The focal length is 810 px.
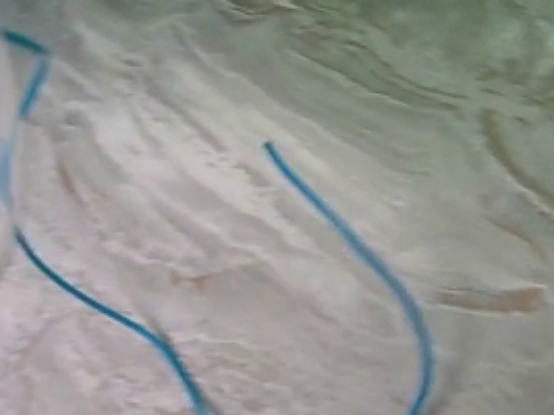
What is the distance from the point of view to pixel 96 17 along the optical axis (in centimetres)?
28.0

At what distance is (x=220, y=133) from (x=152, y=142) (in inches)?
0.92

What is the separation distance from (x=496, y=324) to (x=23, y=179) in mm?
157

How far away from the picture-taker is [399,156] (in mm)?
209

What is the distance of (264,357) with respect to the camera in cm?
20.2

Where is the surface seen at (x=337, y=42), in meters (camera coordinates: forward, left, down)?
(0.233, -0.017, -0.048)

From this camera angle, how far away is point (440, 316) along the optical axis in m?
0.188

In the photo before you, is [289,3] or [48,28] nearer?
[289,3]

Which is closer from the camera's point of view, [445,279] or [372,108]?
[445,279]

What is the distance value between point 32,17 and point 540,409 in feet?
0.724

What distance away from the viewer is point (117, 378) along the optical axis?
217mm

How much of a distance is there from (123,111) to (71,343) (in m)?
0.074

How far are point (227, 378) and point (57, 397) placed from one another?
2.00 inches

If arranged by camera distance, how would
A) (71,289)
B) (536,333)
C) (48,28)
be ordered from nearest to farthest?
(536,333) < (71,289) < (48,28)

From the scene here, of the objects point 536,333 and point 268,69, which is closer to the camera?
point 536,333

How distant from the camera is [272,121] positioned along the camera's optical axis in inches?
9.08

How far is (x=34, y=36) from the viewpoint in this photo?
0.289 metres

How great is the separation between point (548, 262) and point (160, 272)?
10.2cm

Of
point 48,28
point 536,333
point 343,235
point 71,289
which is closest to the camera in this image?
point 536,333

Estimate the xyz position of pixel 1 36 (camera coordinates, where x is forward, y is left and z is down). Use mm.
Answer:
(297, 102, -63)

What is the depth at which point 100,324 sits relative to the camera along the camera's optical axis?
22.6 cm

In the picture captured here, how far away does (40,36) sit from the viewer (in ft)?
0.946

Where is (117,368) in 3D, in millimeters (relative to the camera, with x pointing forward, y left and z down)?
(219, 42, 42)
